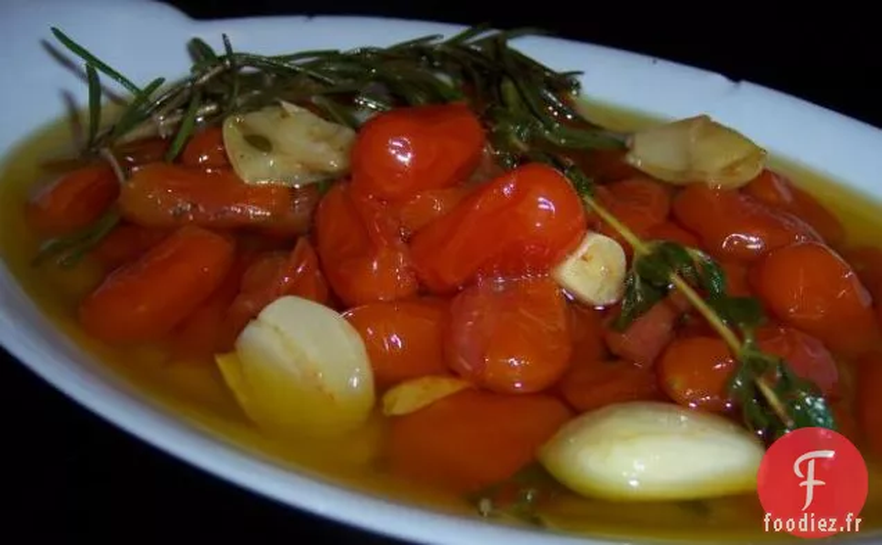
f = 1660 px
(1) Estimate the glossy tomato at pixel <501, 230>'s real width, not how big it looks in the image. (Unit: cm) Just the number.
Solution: 1.5
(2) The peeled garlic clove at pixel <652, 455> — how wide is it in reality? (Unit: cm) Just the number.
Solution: 1.4
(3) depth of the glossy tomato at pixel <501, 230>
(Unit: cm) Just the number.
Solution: 24.6
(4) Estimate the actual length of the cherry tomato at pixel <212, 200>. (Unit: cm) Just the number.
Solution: 3.1
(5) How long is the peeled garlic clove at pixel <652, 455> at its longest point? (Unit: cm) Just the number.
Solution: 3.1
